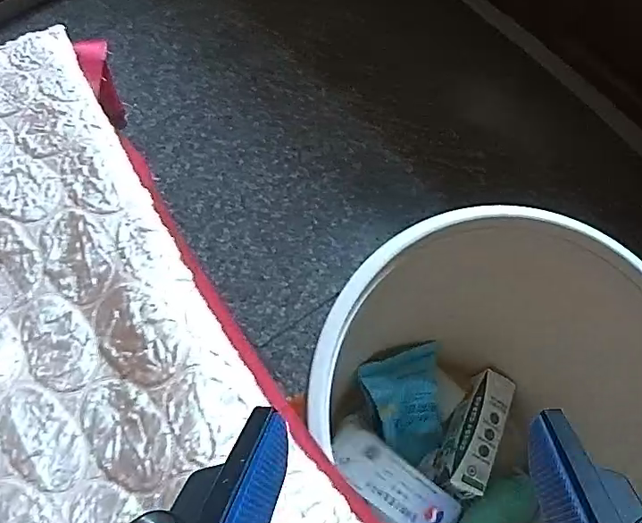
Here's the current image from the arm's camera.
measured depth of the surface at x=424, y=43: 1080 mm
depth reading for the surface at x=520, y=66: 1068 mm
Euclidean the surface at x=145, y=354–the surface at x=407, y=17: 1122 mm
farther item, the surface at x=62, y=497 vs the surface at x=50, y=206: the surface at x=50, y=206
